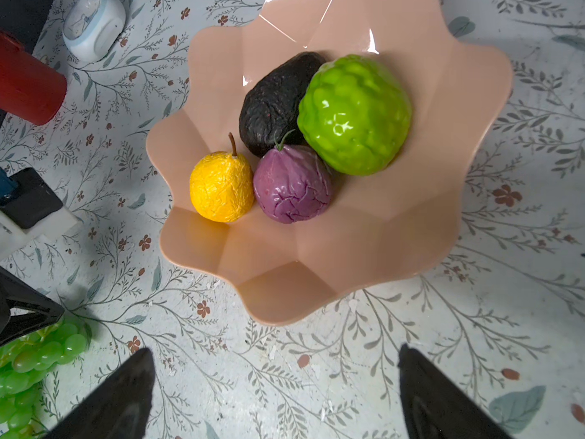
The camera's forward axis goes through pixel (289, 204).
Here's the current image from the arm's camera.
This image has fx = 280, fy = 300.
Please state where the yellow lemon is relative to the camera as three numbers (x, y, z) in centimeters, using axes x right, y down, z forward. (-4.0, -1.5, 20.1)
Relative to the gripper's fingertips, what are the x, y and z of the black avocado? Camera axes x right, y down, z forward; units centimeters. (-0.6, -11.3, 12.2)
